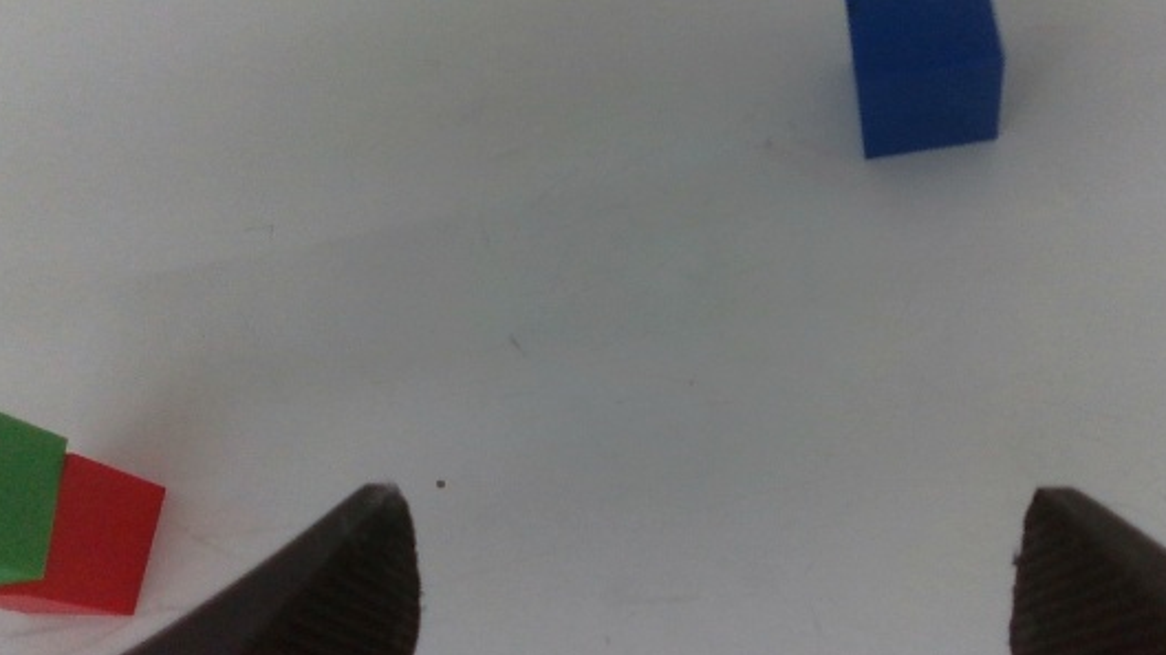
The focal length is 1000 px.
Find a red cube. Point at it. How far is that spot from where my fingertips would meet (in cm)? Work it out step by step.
Where the fingertips would meet: at (719, 552), depth ≈ 11.9 cm
Red cube: at (106, 499), depth ≈ 37.7 cm
Ahead = object depth - fingertip depth = 37.7 - 11.9 = 25.8 cm
Right of the fingertips ≈ -21.6 cm
Down from the fingertips ≈ 4.8 cm
Total distance = sqrt(ahead^2 + right^2 + down^2) = sqrt(25.8^2 + (-21.6)^2 + 4.8^2) = 34.0 cm
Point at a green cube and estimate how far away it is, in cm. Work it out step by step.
Location: (9, 451)
Edge pixels: (12, 417), (12, 581)
Size in the image = 581 - 417 = 164 px
Real size ≈ 5.5 cm
Distance = focal length * real size / size in the image = 1000 * 5.5 / 164 = 33.5 cm
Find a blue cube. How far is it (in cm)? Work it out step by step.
Location: (924, 43)
Edge pixels: (853, 65), (999, 42)
Size in the image = sqrt((999 - 853)^2 + (65 - 42)^2) = 148 px
Real size ≈ 5.1 cm
Distance = focal length * real size / size in the image = 1000 * 5.1 / 148 = 34.5 cm
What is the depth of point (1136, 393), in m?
0.336
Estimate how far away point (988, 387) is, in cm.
35.0
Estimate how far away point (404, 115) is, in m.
0.484
